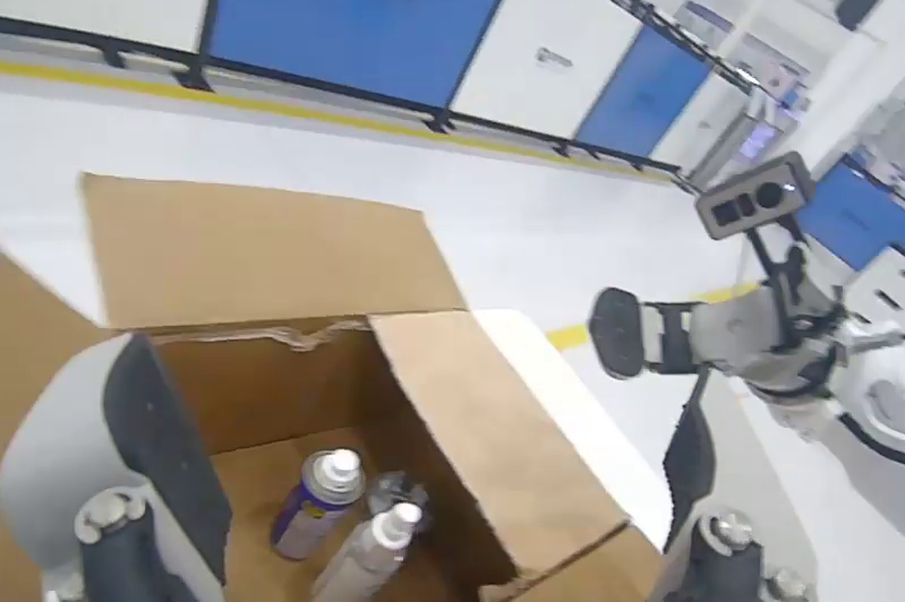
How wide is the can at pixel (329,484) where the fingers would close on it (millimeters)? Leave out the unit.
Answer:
40
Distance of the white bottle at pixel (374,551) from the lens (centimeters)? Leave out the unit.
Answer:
36.0
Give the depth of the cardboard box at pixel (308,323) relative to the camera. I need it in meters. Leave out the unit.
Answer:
0.402
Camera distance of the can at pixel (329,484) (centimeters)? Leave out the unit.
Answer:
38.2
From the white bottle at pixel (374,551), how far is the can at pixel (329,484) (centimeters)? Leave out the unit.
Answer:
5.7
